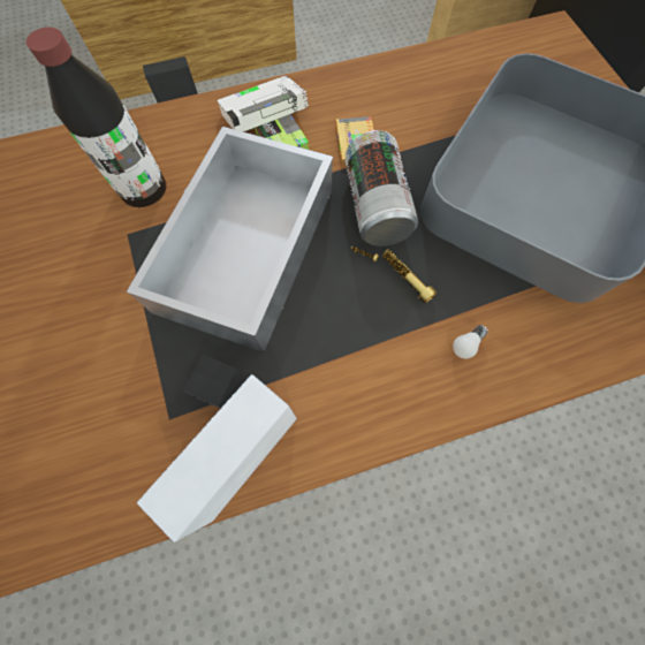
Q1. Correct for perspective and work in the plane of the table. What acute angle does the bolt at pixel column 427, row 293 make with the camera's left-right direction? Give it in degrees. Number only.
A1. 51

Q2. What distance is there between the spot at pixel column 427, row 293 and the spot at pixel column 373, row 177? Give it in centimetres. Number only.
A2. 14.2

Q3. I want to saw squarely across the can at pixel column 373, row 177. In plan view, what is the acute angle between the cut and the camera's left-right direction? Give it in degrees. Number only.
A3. 8

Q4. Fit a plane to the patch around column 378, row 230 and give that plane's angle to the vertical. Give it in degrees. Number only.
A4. 0

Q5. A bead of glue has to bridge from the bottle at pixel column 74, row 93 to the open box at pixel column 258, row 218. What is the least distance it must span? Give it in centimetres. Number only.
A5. 6.6

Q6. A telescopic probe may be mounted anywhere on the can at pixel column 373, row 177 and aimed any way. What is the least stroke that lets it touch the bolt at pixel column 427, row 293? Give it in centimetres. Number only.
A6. 1.0

